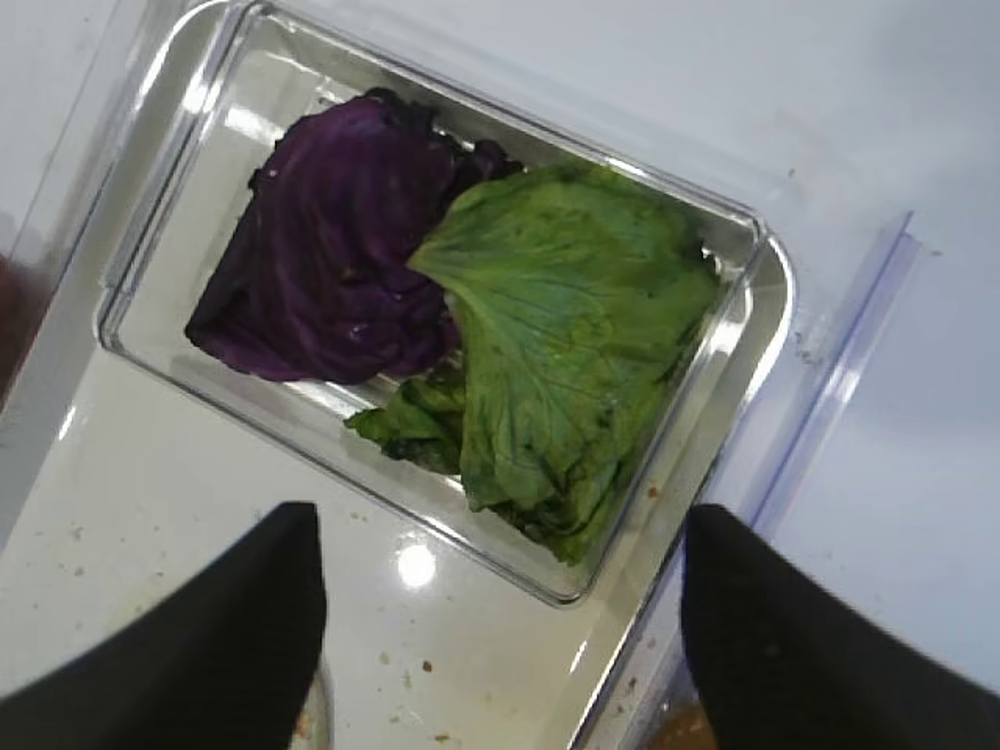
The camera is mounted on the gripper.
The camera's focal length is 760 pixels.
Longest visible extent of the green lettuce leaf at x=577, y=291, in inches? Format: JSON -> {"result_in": 4.6}
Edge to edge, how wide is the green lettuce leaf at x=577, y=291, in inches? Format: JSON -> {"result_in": 3.2}
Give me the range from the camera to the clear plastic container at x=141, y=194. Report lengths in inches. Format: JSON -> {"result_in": 12.5}
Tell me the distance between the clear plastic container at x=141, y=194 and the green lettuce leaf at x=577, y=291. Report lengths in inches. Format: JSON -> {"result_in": 7.4}
